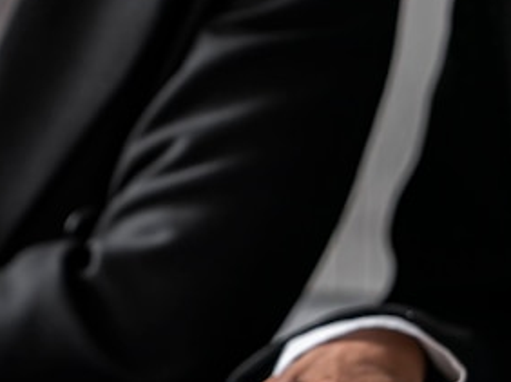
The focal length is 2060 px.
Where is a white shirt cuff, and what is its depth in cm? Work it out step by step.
Position in the image: (392, 324)
Opposite edges: (290, 339), (464, 368)
Span in pixels = √((464 − 290)² + (368 − 339)²) = 176 px
Real span ≈ 7.9 cm
Distance = focal length × real span ÷ span in pixels = 2060 × 7.9 ÷ 176 = 92.5 cm
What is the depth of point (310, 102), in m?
1.043
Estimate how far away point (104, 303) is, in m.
1.036
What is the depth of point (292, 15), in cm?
105.2
